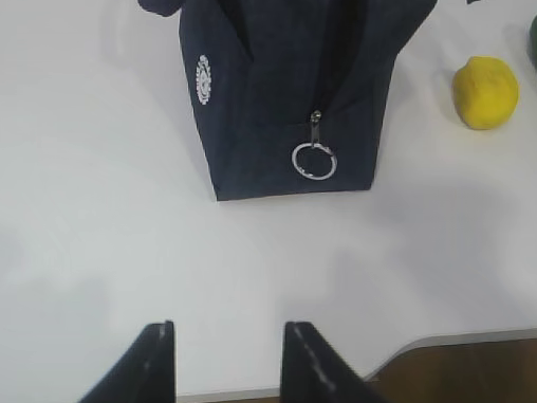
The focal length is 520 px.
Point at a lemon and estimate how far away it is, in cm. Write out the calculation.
Pixel: (486, 84)
Opposite edges: (485, 57), (485, 128)
Span in the image = 128 - 57 = 71 px
Physical span ≈ 6.1 cm
Depth = focal length · physical span / span in the image = 520 · 6.1 / 71 = 44.7 cm
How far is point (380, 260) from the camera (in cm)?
37.7
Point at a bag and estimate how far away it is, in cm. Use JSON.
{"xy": [289, 65], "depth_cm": 30.8}
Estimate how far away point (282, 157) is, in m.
0.37
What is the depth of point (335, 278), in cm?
36.9
